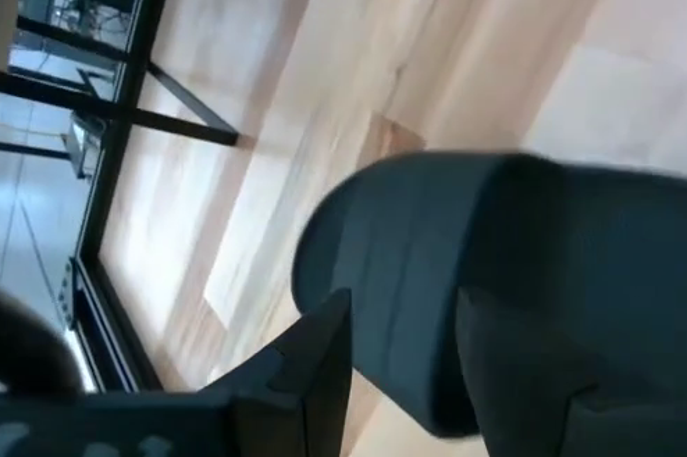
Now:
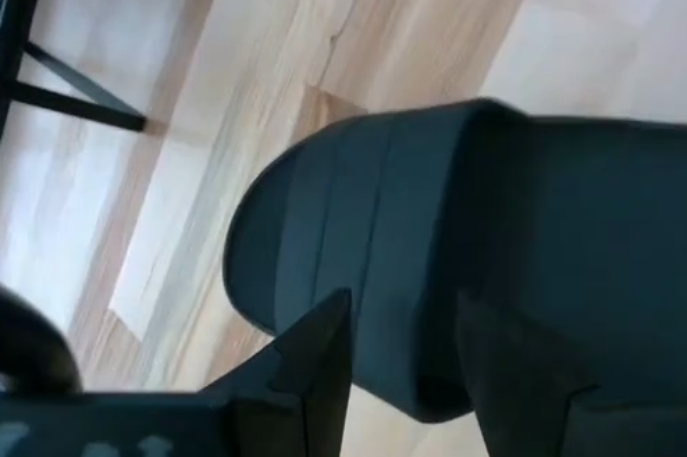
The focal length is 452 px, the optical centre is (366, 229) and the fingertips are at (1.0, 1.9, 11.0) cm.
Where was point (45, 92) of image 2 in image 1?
[158, 116]
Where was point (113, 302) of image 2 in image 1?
[206, 292]
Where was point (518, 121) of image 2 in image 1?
[549, 169]
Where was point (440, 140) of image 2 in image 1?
[469, 183]
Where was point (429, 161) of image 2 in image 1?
[457, 206]
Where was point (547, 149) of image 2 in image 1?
[576, 196]
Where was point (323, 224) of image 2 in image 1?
[368, 250]
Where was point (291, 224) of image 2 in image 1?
[343, 247]
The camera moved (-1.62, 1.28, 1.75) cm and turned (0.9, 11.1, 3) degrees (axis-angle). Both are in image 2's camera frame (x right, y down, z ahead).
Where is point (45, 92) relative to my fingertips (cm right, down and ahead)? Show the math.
Same point in image 1: (158, 116)
Lens distortion: small
Corrected for the turn = (158, 116) rotated by (-0.9, -11.1, -3) degrees = (35, 125)
Parallax in y = 125 - 92 = 33 px
Pixels from centre = 125 - 229 = -104 px
Depth = (focal length * move down - pixels from centre * move ahead) / parallax = (452 * 1.28 - (-104) * 1.75) / 33 = (578.56 - (-182)) / 33 = 760.56 / 33 = 23.0 cm
Right of the camera ~ -16.5 cm
Down from the camera ~ -7.1 cm
From the fingertips = (right, down, depth) - fingertips = (-16.5, -7.1, 23.0) - (1.0, 1.9, 11.0) = (-17.5, -9.0, 12.0) cm
Between the fingers? no
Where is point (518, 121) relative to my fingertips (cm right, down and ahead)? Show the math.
Same point in image 1: (549, 169)
Lens distortion: small
Corrected for the turn = (549, 169) rotated by (-0.9, -11.1, -3) degrees = (450, 173)
Parallax in x = 450 - 518 = -68 px
Pixels from centre = 450 - 366 = 84 px
Depth = (focal length * move right - pixels from centre * move ahead) / parallax = (452 * (-1.62) - 84 * 1.75) / (-68) = (-732.24 - 147) / (-68) = -879.24 / (-68) = 12.9 cm
Right of the camera = (x - centre x) * depth / focal length = (518 - 366) * 12.9 / 452 = 4.3 cm
Down from the camera = (y - centre y) * depth / focal length = (121 - 229) * 12.9 / 452 = -3.1 cm
From the fingertips = (right, down, depth) - fingertips = (4.3, -3.1, 12.9) - (1.0, 1.9, 11.0) = (3.3, -5.0, 1.9) cm
Between the fingers? no
